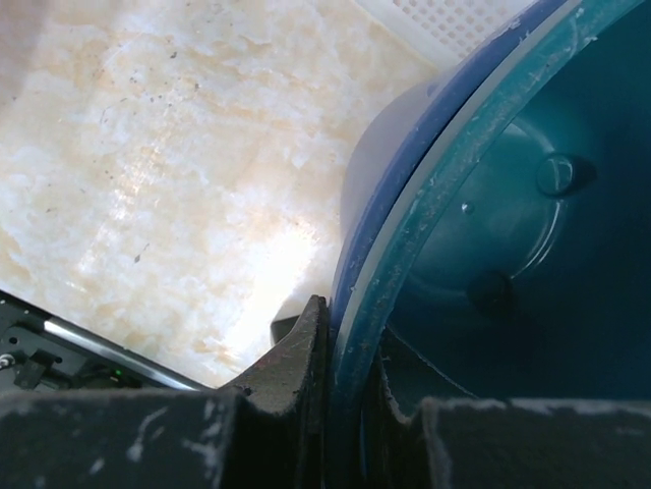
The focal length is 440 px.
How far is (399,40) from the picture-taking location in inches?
15.36

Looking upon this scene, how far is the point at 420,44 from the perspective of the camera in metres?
0.39

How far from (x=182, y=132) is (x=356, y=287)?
0.34 m

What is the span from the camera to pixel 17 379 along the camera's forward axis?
422mm

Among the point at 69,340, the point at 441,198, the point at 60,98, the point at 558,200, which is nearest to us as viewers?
the point at 441,198

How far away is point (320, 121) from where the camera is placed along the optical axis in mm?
403

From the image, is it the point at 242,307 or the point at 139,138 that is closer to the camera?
the point at 139,138

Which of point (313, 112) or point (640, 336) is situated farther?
point (313, 112)

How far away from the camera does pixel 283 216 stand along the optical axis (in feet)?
1.38

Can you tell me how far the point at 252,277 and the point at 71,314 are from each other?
168mm

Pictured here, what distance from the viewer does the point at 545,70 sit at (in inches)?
3.14

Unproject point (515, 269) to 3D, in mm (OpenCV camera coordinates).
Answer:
(103, 13, 229)

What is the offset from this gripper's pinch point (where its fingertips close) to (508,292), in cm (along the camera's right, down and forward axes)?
(9.0, 0.4, 7.9)

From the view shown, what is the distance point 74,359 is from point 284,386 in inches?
16.61

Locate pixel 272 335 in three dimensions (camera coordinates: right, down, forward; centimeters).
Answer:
(-5.2, 9.1, 44.3)

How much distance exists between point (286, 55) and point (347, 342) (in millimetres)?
350

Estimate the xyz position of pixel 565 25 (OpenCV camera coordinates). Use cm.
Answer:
(4.4, -4.1, 7.8)

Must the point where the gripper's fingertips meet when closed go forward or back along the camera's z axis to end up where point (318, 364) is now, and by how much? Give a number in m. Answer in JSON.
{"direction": "back", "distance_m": 0.059}

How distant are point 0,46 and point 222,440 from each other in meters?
0.45

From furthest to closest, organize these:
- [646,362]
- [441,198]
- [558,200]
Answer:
[558,200] > [646,362] > [441,198]

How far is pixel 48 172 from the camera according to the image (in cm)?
39.2

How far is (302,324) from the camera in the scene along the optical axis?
115mm

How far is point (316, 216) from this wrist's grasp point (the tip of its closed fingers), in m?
0.28

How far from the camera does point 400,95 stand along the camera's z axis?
0.40m

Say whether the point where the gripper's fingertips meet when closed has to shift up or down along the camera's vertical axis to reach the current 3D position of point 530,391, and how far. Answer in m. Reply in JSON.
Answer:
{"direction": "down", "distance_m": 0.046}

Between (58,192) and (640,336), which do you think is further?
(58,192)

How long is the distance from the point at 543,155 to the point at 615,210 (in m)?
0.04
